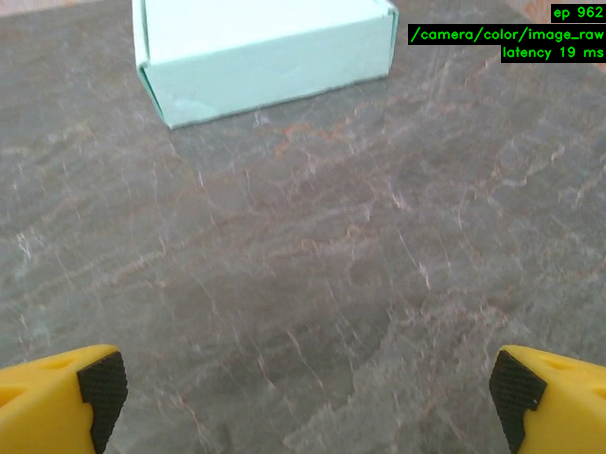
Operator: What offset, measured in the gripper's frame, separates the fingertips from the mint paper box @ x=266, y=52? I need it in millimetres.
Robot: Left by 24 mm; up by 68 mm; forward by 168 mm
